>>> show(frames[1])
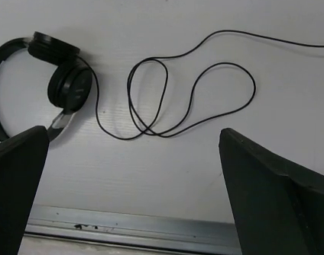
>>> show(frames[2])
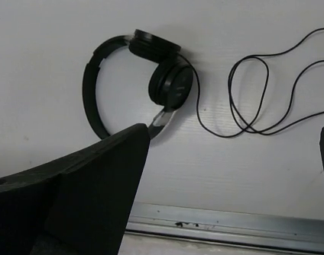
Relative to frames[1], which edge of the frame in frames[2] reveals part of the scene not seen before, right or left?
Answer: Left
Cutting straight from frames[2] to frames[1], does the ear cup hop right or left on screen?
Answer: Left
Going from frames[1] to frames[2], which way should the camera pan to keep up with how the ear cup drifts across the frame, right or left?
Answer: Right
